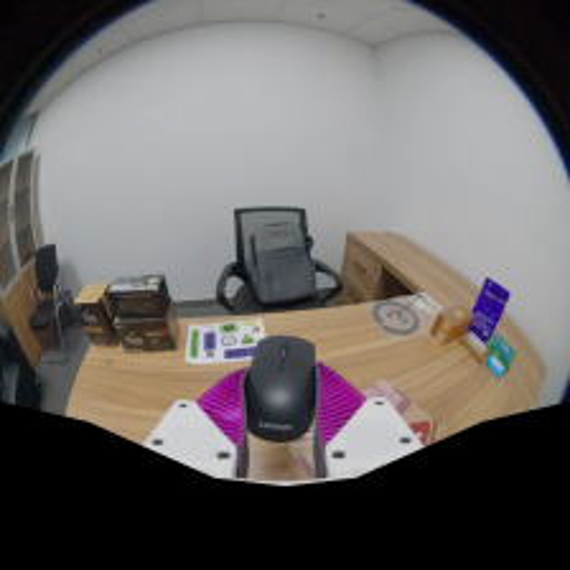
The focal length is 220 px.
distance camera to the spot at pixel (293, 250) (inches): 45.6
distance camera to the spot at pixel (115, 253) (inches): 54.4
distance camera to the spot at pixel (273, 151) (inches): 52.5
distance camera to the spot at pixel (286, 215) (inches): 48.9
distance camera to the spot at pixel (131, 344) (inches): 16.5
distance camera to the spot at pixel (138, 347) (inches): 16.8
